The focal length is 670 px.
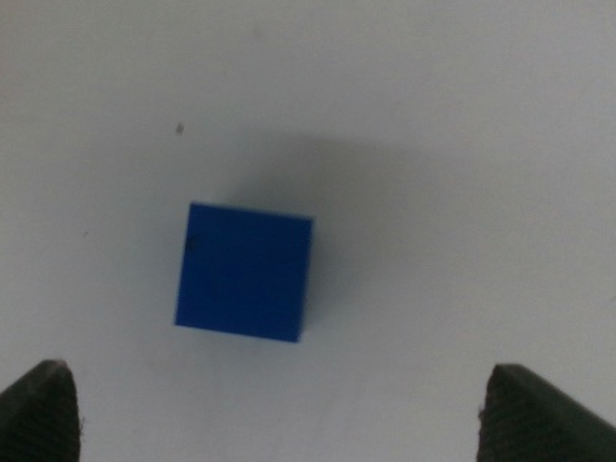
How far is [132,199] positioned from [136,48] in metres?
0.07

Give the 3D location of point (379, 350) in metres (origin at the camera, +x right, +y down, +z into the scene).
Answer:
(0.032, 0.054, 0.310)

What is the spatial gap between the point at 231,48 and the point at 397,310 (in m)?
0.15

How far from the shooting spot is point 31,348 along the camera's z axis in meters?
0.31

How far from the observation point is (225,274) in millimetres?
253

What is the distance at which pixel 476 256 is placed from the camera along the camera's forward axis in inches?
12.37

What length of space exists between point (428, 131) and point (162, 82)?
0.13 meters

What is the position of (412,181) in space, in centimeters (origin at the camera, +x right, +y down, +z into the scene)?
(4.8, -2.3, 31.7)

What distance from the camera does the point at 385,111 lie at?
0.32 meters

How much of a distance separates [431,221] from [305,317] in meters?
0.07

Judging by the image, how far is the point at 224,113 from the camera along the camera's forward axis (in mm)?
317

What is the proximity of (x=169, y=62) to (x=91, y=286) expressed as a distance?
11.4 centimetres

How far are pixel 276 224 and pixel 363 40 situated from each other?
117mm

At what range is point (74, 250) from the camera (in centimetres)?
31.0

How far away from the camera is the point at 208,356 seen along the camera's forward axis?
1.012ft

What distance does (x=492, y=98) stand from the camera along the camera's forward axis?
1.047 ft

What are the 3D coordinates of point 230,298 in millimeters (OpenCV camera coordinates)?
(-29, 26, 252)

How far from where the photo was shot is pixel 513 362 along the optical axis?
0.31 meters
